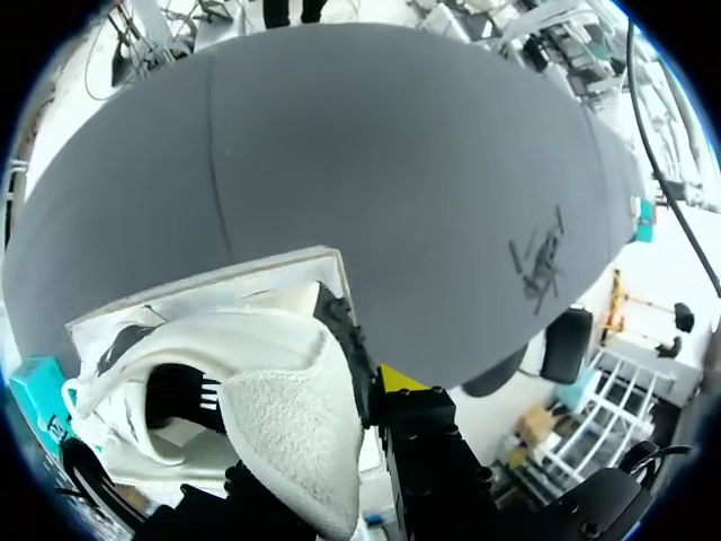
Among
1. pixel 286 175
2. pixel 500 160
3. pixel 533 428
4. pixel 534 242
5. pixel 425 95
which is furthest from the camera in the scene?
pixel 533 428

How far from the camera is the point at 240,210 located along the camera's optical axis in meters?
0.248

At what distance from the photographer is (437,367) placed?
14.25 inches

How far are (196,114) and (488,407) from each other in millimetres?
2286

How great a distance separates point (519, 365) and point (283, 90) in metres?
1.067

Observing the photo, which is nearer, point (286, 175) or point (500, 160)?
point (286, 175)

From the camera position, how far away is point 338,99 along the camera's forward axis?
25.3 cm

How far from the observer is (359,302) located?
1.003ft

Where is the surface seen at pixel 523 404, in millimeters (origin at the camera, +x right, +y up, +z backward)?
(1646, -1294, -1759)

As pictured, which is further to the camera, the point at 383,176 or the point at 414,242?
the point at 414,242

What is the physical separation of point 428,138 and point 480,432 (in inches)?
91.51

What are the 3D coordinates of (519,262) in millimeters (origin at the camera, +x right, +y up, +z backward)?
(299, 29, -379)

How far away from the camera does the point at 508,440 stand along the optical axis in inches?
70.14

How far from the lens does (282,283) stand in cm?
18.5

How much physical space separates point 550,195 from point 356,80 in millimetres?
461

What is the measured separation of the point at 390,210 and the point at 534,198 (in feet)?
1.083

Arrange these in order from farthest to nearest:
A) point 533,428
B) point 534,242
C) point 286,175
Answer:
point 533,428 > point 534,242 > point 286,175

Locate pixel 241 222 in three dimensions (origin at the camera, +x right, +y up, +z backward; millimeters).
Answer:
(-142, 65, -251)

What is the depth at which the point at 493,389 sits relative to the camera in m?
0.721

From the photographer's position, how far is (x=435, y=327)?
345mm

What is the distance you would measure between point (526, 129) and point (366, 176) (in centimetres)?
40.3

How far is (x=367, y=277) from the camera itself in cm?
30.3

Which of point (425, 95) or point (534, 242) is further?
point (534, 242)
